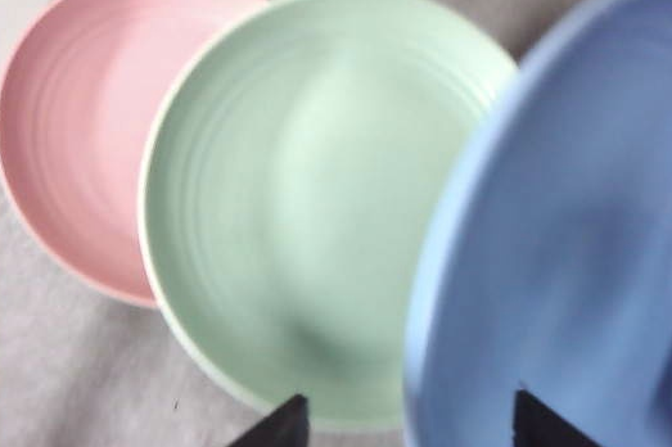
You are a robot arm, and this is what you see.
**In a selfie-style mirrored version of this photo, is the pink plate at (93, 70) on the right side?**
Yes.

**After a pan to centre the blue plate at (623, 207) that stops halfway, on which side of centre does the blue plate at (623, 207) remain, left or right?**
Right.

